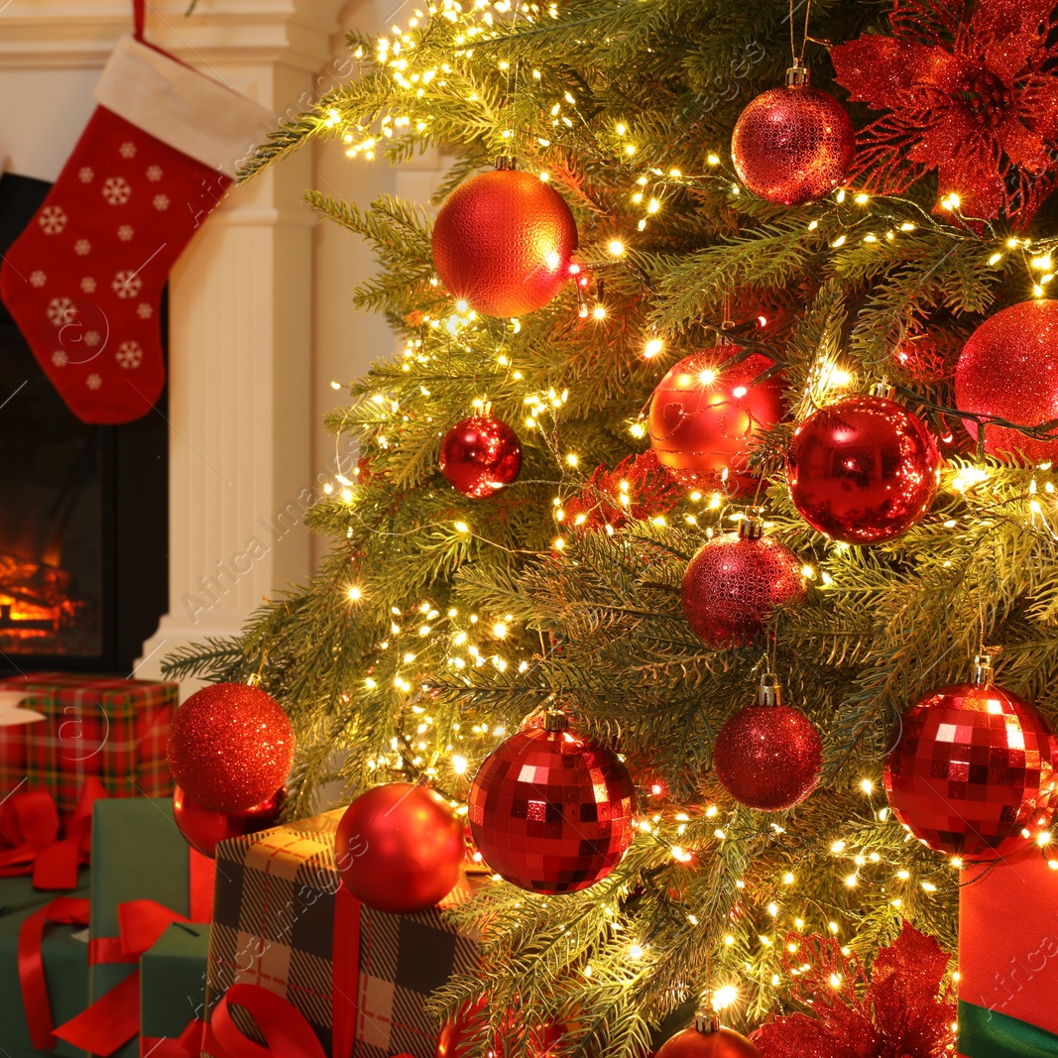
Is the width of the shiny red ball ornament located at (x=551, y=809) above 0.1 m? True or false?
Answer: False.
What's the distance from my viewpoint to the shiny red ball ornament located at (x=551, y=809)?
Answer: Around 1.08 m.
